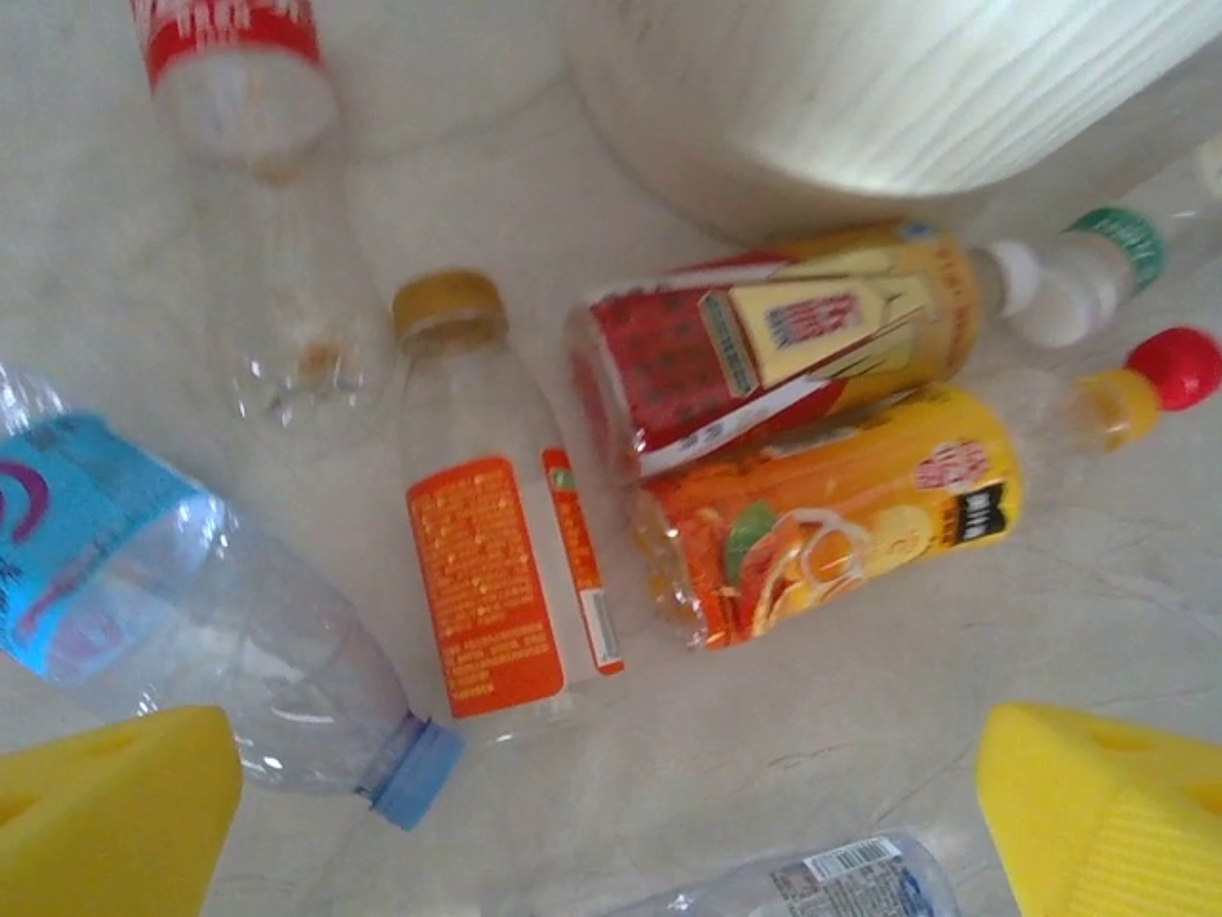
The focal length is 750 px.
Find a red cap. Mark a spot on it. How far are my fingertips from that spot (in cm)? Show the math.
Where the fingertips would meet: at (606, 744), depth ~ 9.3 cm
Red cap: at (1177, 362), depth ~ 29.3 cm
Forward = object depth - fingertip depth = 29.3 - 9.3 = 20.0 cm
Right of the fingertips ~ 22.7 cm
Down from the fingertips ~ -7.4 cm
Total distance = sqrt(forward**2 + right**2 + down**2) = sqrt(20.0**2 + 22.7**2 + (-7.4)**2) = 31.1 cm
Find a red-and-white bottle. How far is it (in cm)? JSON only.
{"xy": [298, 348], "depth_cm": 25.4}
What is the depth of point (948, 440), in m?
0.255
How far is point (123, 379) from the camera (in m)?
0.279
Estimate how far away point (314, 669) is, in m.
0.233
